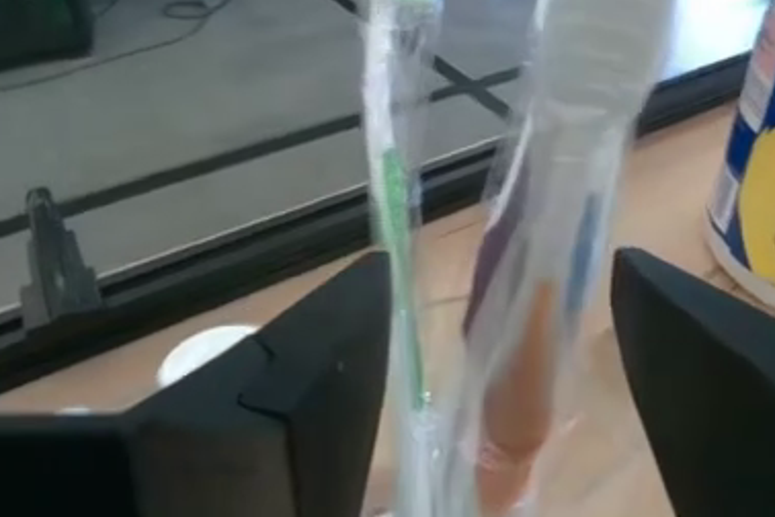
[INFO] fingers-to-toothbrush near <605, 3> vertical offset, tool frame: 44 mm up
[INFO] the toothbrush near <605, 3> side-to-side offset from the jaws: 12 mm to the right
